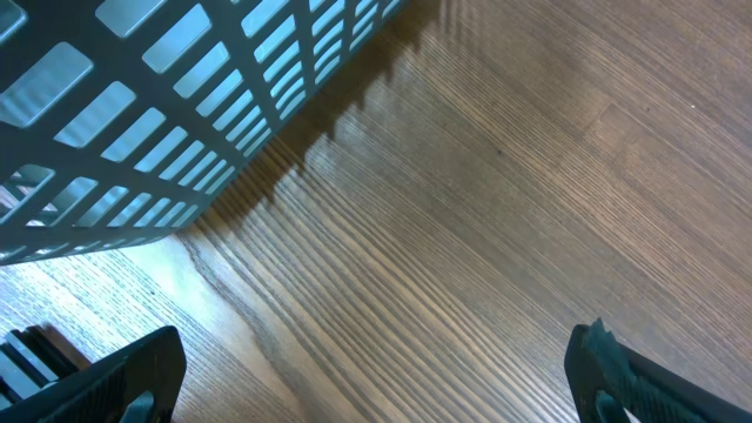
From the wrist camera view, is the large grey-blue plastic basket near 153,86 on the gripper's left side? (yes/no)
yes
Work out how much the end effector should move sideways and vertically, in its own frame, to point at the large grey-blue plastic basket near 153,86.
left 78 mm / up 54 mm
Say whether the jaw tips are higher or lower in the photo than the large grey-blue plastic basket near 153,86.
lower
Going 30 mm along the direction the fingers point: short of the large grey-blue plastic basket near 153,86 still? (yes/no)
yes
